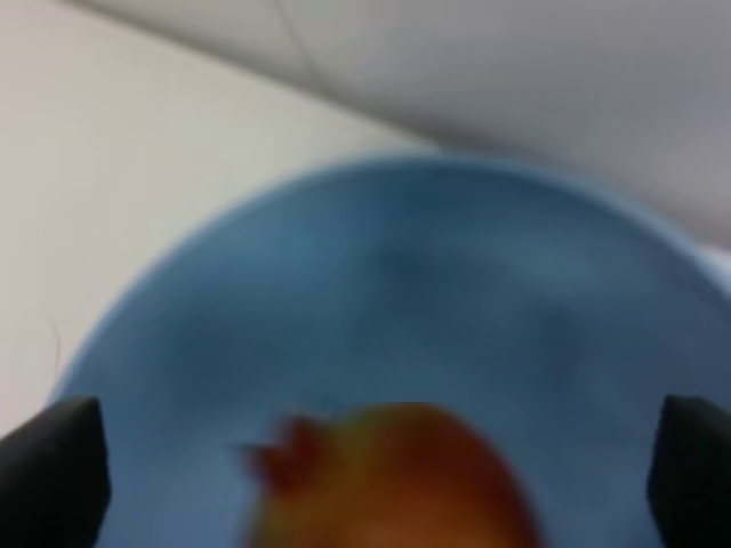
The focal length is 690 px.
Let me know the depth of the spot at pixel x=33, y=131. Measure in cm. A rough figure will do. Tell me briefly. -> The distance from the camera to the spot at pixel x=33, y=131 is 40 centimetres.
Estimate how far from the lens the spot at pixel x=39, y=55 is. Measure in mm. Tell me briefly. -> From where the picture was taken, the spot at pixel x=39, y=55 is about 435 millimetres away.
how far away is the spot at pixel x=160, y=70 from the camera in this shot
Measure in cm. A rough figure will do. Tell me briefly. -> From the viewpoint of this photo, the spot at pixel x=160, y=70 is 38 centimetres away.
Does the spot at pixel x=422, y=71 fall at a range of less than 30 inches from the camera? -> yes
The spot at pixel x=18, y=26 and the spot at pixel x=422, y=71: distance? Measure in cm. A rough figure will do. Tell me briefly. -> The spot at pixel x=18, y=26 and the spot at pixel x=422, y=71 are 30 centimetres apart.
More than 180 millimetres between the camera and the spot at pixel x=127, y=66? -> yes
